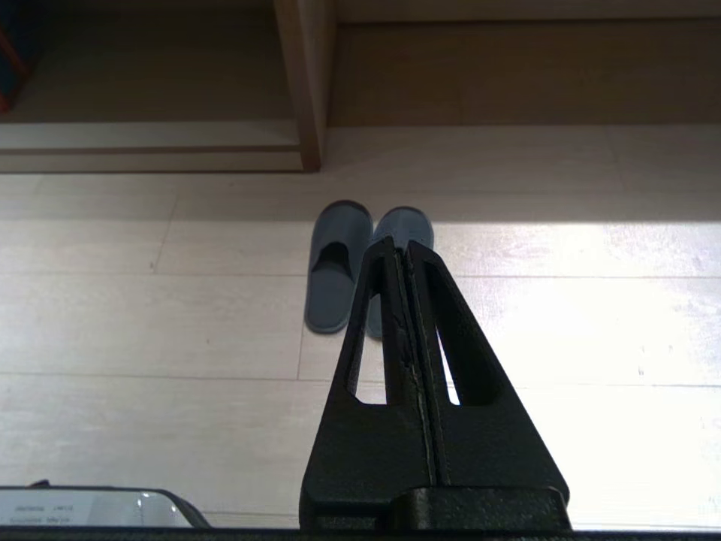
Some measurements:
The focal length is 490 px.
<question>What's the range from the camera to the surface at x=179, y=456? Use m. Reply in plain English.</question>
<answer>0.715 meters.</answer>
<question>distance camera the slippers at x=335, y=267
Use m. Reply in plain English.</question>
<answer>Approximately 0.853 meters.</answer>
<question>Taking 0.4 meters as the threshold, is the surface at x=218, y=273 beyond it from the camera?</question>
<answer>yes</answer>
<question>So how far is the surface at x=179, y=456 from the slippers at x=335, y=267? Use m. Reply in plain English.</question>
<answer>They're about 0.385 meters apart.</answer>
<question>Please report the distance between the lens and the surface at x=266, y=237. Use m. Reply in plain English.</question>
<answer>Roughly 0.922 meters.</answer>
